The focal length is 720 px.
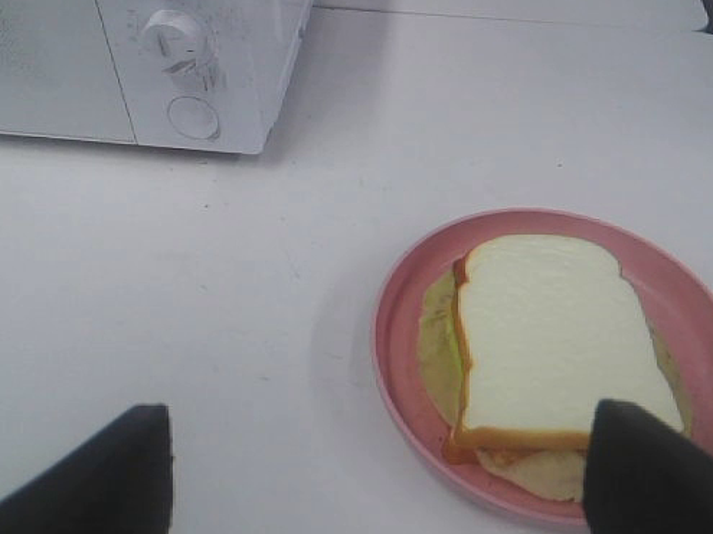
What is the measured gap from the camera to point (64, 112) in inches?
20.58

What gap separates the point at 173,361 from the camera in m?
0.429

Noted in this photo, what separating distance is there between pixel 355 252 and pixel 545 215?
0.420 feet

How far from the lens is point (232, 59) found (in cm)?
47.1

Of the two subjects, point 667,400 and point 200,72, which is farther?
point 200,72

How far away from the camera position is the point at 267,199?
52.4 centimetres

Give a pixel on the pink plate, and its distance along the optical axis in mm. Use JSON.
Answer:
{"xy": [402, 360], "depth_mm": 414}

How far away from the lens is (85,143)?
564mm

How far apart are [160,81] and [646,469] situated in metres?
0.454

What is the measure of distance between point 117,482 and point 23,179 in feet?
1.632

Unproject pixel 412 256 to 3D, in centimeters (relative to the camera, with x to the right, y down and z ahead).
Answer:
(3.5, -0.6, 44.3)

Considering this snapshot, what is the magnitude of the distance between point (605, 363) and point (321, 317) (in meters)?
0.173

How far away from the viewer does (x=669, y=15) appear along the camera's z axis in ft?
2.306

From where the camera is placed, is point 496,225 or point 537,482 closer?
point 537,482

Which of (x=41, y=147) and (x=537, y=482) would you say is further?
(x=41, y=147)

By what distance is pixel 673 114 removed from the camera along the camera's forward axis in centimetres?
59.4

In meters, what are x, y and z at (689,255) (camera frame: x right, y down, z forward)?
(0.227, -0.008, 0.487)

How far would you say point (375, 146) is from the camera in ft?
1.854
